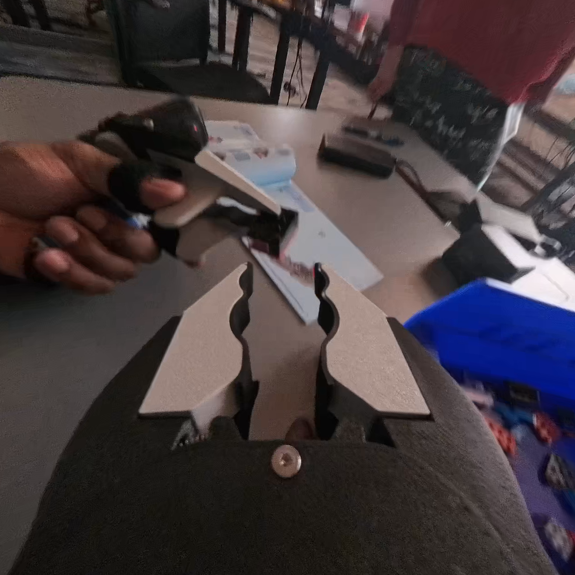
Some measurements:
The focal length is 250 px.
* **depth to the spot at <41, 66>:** 1400 millimeters
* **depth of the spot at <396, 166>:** 482 millimeters
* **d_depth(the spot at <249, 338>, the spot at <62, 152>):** 70 millimeters
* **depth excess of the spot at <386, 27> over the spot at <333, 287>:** 858 millimeters
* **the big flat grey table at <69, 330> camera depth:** 188 millimeters
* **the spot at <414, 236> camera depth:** 364 millimeters
